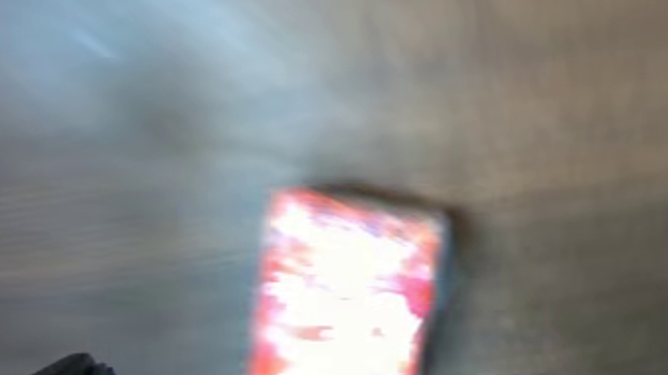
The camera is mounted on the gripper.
Q: I want to know how far pixel (303, 324) is from the camera.
A: 7.9 inches
Q: Quick one: depth of pixel (295, 200)?
A: 7.9 inches
Q: From pixel (303, 324), how far is pixel (568, 304)?
A: 3.5 inches
Q: Camera distance of pixel (568, 304)?
A: 8.3 inches
Q: Tell me how far it is between pixel (483, 66) and pixel (550, 281).
A: 3.0 inches
Q: Does pixel (394, 224) or pixel (121, 36) sit farther from the camera?
A: pixel (121, 36)
Q: How far away from the viewer does pixel (483, 66) sit?
A: 8.3 inches
